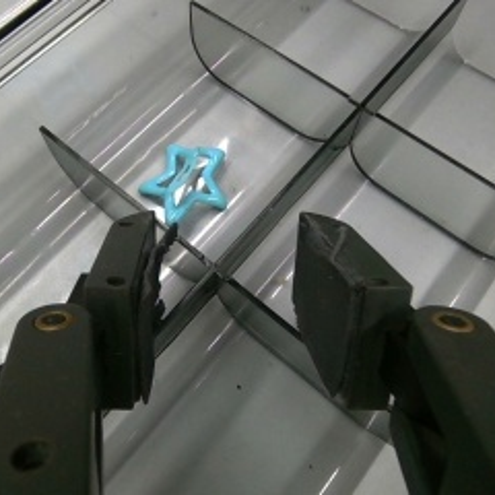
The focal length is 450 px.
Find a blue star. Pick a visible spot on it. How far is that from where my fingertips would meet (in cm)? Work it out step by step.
Where the fingertips would meet: pixel (234, 277), depth ≈ 11.4 cm
Blue star: pixel (184, 186), depth ≈ 13.2 cm
Ahead = object depth - fingertip depth = 13.2 - 11.4 = 1.8 cm
Right of the fingertips ≈ -1.3 cm
Down from the fingertips ≈ -2.5 cm
Distance = sqrt(ahead^2 + right^2 + down^2) = sqrt(1.8^2 + (-1.3)^2 + (-2.5)^2) = 3.3 cm
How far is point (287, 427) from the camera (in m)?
0.110
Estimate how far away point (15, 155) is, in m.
0.143
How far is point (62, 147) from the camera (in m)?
0.114
